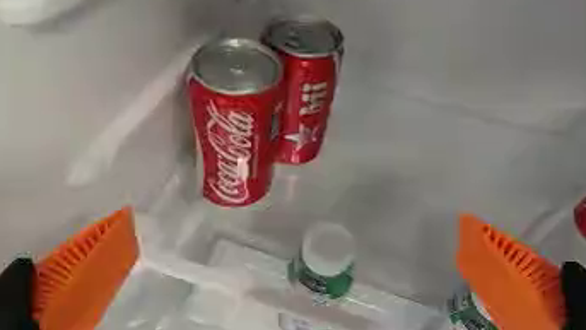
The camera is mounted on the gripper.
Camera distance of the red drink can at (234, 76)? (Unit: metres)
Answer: 0.233 m.
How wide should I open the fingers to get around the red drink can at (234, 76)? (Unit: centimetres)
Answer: It measures about 5.0 cm.
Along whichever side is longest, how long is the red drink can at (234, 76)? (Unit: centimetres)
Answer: Somewhere around 11.2 cm.
